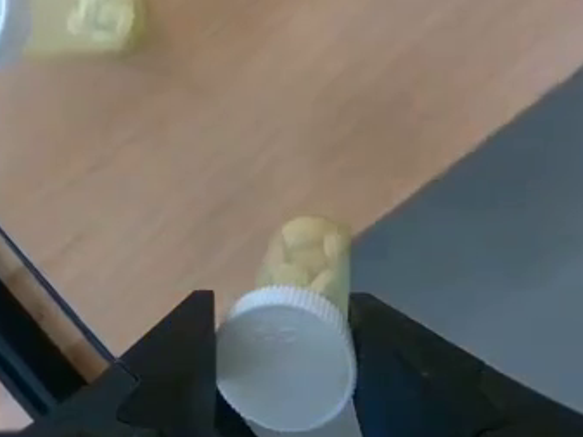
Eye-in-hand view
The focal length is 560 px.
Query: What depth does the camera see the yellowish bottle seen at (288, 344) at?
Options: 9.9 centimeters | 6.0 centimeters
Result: 9.9 centimeters
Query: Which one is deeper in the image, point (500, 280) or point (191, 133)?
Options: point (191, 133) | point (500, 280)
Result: point (500, 280)
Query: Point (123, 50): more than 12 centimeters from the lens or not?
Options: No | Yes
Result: Yes
